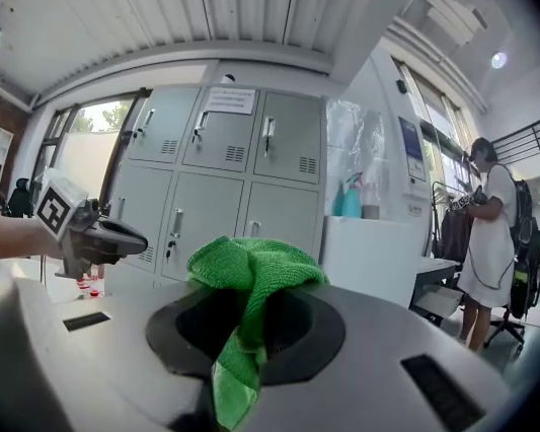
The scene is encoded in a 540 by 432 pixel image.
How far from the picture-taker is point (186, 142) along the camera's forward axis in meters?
0.54

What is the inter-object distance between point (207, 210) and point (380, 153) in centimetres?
92.9

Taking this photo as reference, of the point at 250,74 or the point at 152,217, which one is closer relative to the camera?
the point at 152,217

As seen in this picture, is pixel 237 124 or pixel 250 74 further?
pixel 250 74

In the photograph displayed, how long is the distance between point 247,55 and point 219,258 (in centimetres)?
176.9

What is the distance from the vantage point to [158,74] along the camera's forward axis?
983 millimetres

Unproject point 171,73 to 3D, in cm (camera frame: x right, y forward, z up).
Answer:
(-101.4, 100.8, 150.0)

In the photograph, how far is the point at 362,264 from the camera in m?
0.55

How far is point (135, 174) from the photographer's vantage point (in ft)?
1.66

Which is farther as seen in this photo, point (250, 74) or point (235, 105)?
point (250, 74)

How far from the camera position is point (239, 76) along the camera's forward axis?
1.03 metres

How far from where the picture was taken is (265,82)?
1056 mm

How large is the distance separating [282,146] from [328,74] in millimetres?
1338

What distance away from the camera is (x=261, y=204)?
0.57 m

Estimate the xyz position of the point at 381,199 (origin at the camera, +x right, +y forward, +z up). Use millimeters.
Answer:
(561, 691, 71)

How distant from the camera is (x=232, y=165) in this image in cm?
56.0

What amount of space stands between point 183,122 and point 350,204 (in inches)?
32.27

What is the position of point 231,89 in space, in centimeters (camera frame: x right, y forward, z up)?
(-17.2, 57.1, 60.0)

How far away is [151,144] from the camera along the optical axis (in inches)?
20.42

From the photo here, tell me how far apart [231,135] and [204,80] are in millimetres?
1050

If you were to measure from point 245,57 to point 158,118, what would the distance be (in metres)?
1.19
